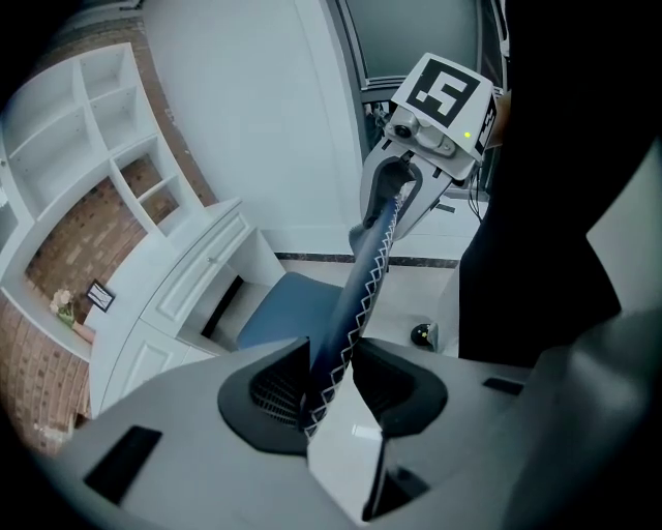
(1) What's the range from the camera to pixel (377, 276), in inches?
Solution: It's about 4.5 in away.
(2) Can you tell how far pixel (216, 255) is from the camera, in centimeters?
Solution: Estimated at 54.1 cm.
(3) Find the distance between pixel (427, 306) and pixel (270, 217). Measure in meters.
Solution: About 1.241 m.
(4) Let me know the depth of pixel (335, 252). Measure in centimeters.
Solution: Its depth is about 119.1 cm.
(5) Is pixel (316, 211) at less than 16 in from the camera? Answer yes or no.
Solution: No
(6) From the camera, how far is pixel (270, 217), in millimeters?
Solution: 1103 mm or so.
